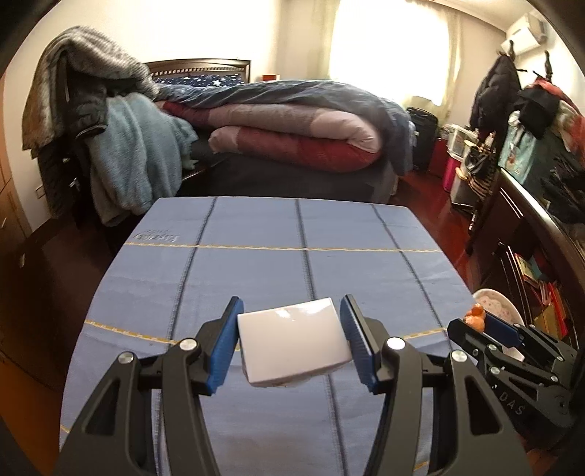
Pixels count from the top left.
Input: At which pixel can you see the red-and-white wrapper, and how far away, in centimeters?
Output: no red-and-white wrapper in this image
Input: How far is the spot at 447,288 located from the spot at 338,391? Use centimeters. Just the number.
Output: 23.9
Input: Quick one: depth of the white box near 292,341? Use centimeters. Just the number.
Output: 9.5
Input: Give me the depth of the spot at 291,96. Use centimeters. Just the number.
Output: 53.3
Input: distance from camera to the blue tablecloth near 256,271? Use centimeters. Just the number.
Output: 29.5
